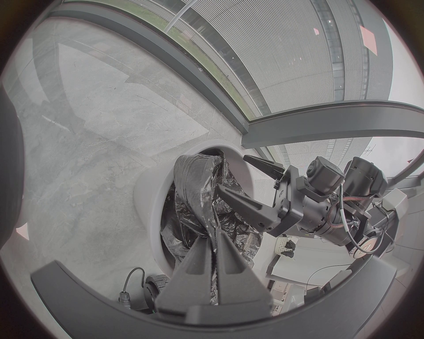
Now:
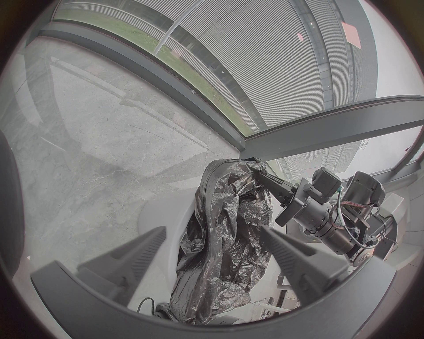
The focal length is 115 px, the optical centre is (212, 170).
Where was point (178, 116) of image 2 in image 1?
[184, 92]
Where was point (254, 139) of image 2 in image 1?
[257, 123]
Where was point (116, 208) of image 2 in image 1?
[116, 172]
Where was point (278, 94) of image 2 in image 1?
[285, 80]
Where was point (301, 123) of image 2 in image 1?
[306, 112]
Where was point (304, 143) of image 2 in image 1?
[307, 132]
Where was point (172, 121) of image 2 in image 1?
[178, 95]
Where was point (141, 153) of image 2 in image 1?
[145, 122]
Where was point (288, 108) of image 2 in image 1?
[294, 96]
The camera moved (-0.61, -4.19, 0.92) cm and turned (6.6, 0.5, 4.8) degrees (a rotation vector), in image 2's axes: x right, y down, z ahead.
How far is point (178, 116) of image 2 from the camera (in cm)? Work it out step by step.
Match in image 1: (184, 92)
Lens distortion: too large to triangulate
Depth by eye: about 41.7 cm
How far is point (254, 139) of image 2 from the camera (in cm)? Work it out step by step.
Match in image 1: (257, 123)
Lens distortion: too large to triangulate
Depth by eye: about 67.1 cm
